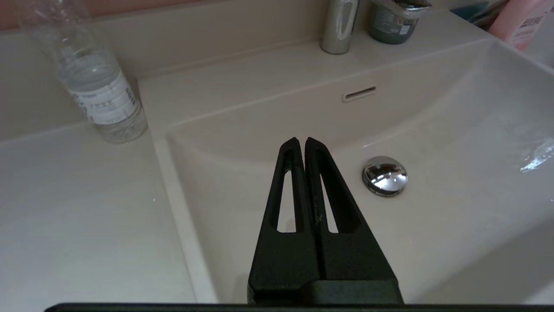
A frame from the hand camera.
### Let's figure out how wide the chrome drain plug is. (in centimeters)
6.7

